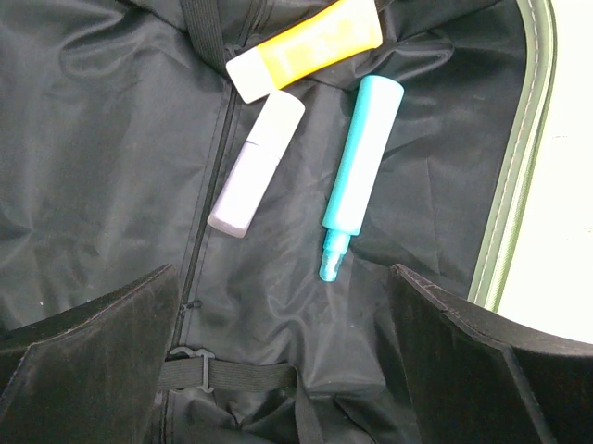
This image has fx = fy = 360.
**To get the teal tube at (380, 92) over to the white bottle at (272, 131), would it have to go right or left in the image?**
Left.

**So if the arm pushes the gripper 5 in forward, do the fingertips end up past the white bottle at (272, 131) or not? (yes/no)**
No.

